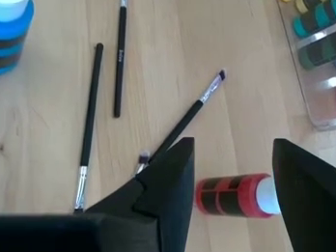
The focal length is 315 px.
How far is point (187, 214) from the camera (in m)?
0.089
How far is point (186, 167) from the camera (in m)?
0.083
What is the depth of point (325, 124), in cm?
43.5
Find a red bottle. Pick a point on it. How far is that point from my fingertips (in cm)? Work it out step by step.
Where the fingertips would meet: at (239, 152), depth ≈ 10.9 cm
Red bottle: at (233, 195), depth ≈ 24.7 cm
Ahead = object depth - fingertip depth = 24.7 - 10.9 = 13.8 cm
Right of the fingertips ≈ 0.9 cm
Down from the fingertips ≈ 5.8 cm
Total distance = √(ahead² + right² + down²) = √(13.8² + 0.9² + 5.8²) = 15.0 cm
